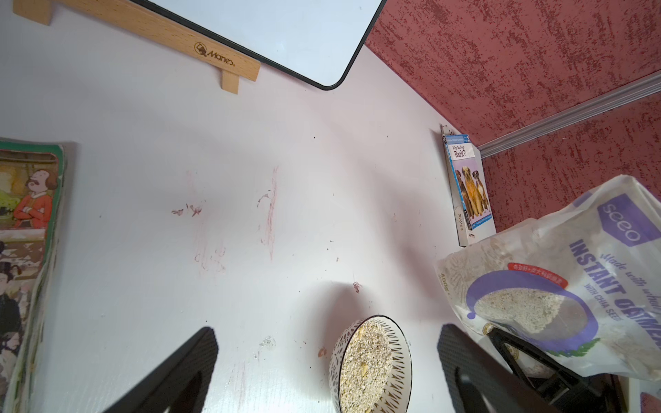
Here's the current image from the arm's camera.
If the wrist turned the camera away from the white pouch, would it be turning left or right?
left
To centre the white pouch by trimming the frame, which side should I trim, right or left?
left
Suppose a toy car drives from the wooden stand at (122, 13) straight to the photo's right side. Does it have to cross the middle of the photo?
yes
